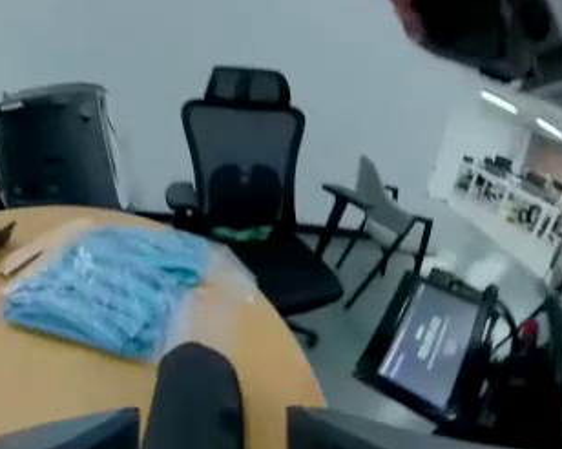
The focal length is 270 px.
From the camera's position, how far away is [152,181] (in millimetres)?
1857

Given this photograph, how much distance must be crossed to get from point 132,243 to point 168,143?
1.67 m

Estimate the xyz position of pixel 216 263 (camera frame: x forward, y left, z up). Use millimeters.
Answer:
(387, 93, -56)

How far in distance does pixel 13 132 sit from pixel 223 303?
1.46 metres

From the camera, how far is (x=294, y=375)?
248 millimetres

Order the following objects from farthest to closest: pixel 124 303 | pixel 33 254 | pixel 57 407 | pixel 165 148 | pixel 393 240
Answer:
pixel 165 148 → pixel 393 240 → pixel 33 254 → pixel 124 303 → pixel 57 407

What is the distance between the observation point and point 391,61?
1873 mm

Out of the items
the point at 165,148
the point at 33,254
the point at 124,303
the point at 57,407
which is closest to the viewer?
the point at 57,407

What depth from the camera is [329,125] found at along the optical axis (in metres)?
1.99

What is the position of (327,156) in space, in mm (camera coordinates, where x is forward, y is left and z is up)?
(2083, -347, 507)

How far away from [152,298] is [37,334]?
14.8 cm

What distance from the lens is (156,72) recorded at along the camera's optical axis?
159.9 cm

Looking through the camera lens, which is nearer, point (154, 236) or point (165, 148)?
point (154, 236)

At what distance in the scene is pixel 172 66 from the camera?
1610 mm

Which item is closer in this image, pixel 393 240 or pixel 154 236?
pixel 154 236

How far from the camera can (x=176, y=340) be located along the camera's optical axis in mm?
247

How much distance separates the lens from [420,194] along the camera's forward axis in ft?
7.76

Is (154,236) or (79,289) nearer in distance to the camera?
(79,289)

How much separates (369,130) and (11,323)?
223.4 cm

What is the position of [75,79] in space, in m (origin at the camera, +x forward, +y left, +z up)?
(1.482, 1.313, 1.057)

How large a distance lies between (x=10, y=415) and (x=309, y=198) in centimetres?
214.0

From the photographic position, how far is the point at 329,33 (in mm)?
1730

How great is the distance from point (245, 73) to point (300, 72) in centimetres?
88.7
